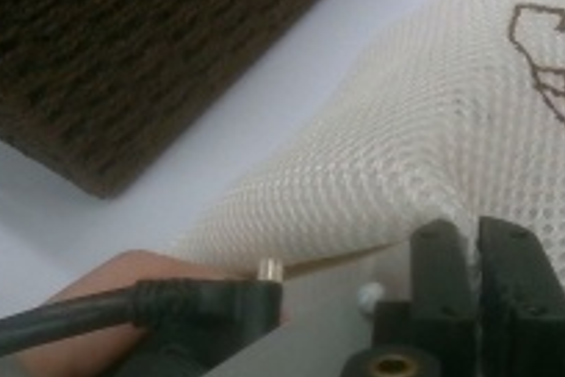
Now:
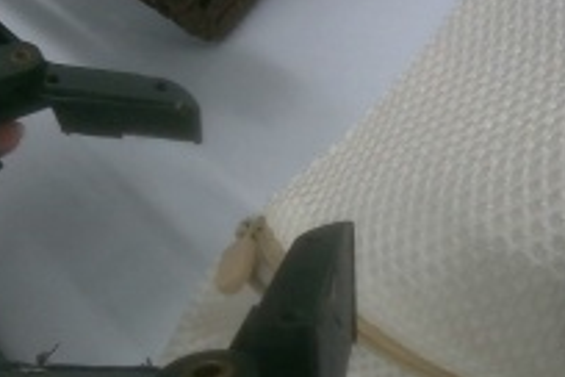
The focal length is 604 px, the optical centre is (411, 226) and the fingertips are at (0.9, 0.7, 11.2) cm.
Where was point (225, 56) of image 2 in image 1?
[115, 212]
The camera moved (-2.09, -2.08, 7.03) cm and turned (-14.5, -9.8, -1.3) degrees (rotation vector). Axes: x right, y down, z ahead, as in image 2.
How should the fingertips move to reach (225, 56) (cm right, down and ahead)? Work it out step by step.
Same point in image 1: (115, 212)
Lens distortion: small
With the camera's turn undone = (115, 212) rotated by (14.5, 9.8, 1.3) degrees = (228, 55)
Shift in x = 228 − 225 = 3 px, too small to triangulate
Depth ≈ 22.9 cm
Right of the camera = (x − centre x) × depth / focal length = (225 − 411) × 22.9 / 604 = -7.1 cm
Down from the camera = (y − centre y) × depth / focal length = (56 − 226) × 22.9 / 604 = -6.4 cm
From the fingertips = (right, down, depth) − fingertips = (-7.1, -6.4, 22.9) − (0.9, 0.7, 11.2) = (-8.0, -7.1, 11.7) cm
If I closed now, would that point be between the fingertips? no
